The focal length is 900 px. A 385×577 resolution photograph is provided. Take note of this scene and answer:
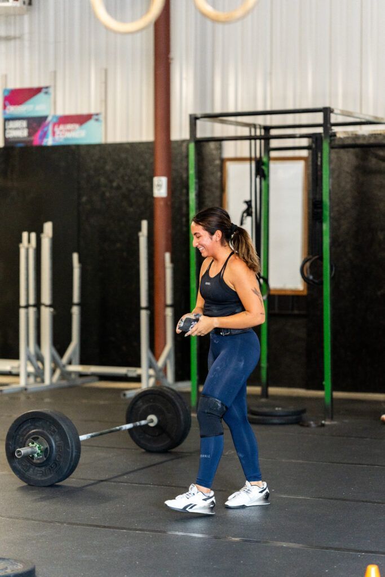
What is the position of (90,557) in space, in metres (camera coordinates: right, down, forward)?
(-0.39, 1.02, 3.39)

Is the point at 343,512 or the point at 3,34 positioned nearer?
the point at 343,512

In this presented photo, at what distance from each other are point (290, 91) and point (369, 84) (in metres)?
0.68

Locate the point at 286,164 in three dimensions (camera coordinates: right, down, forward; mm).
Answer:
(805, -1070, 7738)

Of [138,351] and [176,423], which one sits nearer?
[176,423]

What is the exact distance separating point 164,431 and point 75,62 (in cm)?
447

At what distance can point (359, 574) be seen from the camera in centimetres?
317

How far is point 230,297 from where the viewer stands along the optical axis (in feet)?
13.1

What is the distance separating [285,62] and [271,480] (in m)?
4.28

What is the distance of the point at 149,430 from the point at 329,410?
1590mm

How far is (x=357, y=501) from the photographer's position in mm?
4230

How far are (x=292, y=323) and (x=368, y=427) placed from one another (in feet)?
5.63

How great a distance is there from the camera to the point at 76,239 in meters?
8.47

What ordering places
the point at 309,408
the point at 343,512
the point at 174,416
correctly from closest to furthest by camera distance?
the point at 343,512 → the point at 174,416 → the point at 309,408

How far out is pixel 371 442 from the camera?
5691 mm

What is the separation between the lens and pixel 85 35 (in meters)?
8.40

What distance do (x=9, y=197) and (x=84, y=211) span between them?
790 millimetres

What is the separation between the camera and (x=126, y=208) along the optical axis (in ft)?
27.2

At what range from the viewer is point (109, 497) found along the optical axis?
4.32 m

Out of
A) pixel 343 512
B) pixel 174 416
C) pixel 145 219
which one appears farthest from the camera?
pixel 145 219

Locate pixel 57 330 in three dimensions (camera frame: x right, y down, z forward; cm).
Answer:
(-129, 40, 862)

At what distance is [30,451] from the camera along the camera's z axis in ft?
14.5
